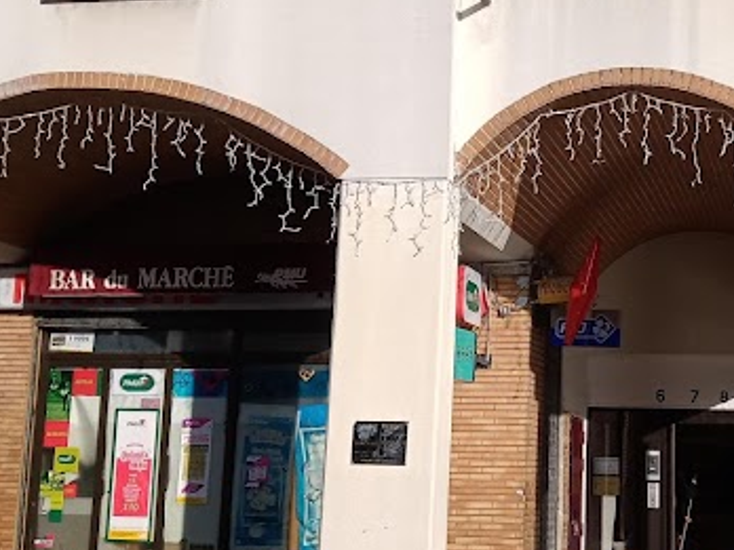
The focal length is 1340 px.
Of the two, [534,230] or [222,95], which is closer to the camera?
[222,95]

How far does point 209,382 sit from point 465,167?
15.9ft

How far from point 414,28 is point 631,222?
4526 millimetres

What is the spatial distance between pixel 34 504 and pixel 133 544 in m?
1.13

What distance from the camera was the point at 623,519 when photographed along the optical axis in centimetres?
1513

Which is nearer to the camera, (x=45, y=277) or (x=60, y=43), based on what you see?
(x=60, y=43)

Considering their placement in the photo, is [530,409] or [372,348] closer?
[372,348]

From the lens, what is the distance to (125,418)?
14039 millimetres

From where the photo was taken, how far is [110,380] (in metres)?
14.1

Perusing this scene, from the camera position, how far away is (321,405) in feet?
44.2

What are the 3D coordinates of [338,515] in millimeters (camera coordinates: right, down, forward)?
(-183, 1687, 9650)

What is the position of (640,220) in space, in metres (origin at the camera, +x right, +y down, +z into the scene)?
(2.81, -0.56, 13.67)

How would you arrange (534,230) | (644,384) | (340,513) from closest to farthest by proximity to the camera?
(340,513) → (534,230) → (644,384)

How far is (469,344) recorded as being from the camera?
35.7ft

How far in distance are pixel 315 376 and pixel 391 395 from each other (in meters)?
3.90

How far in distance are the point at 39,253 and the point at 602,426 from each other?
20.7 feet

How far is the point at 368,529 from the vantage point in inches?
377

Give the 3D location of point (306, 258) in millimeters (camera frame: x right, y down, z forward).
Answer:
(-558, -166, 13181)

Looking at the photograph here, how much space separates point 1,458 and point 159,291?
232 centimetres

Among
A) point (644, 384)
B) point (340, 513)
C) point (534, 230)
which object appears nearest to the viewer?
point (340, 513)

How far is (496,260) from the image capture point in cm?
1277

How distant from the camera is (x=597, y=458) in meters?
15.1

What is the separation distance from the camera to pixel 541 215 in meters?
12.0
